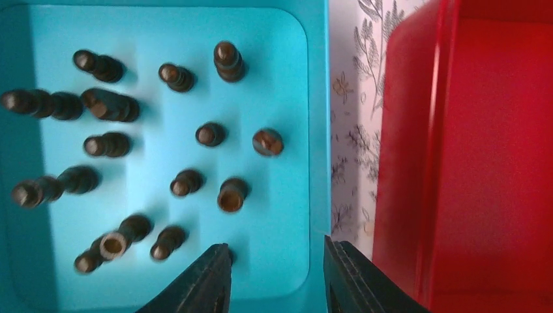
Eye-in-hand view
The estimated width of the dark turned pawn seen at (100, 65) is 12 millimeters.
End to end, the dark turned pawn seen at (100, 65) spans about 26 millimeters.
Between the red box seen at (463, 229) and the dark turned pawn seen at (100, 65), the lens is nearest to the dark turned pawn.
